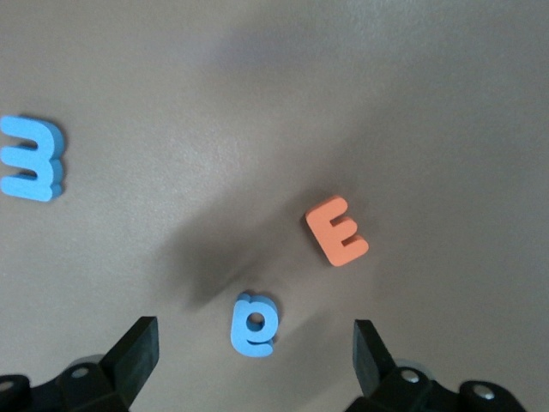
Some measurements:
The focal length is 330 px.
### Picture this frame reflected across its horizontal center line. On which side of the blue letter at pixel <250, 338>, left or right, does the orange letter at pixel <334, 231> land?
right

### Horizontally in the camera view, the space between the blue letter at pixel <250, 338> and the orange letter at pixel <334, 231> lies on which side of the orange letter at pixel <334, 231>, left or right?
left

